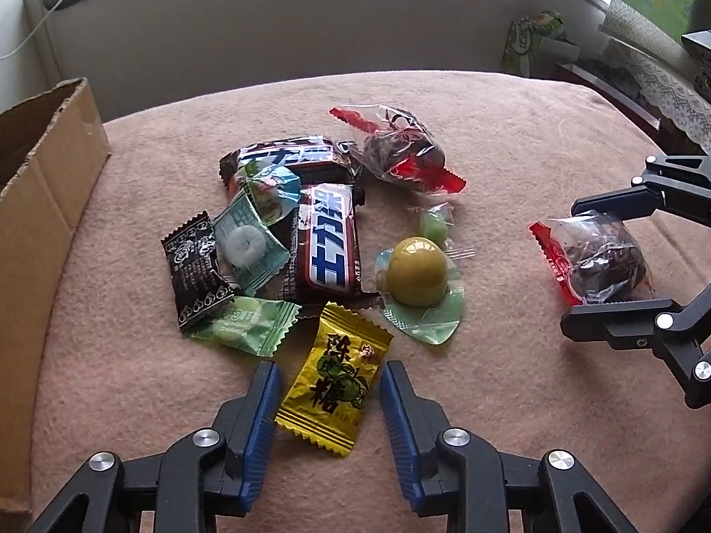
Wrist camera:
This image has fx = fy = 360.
The yellow candy packet has a depth from the camera of 11.3cm.
The real width of the yellow ball is roughly 2.5cm.
The real-world width of the yellow candy packet is close to 2.4cm.
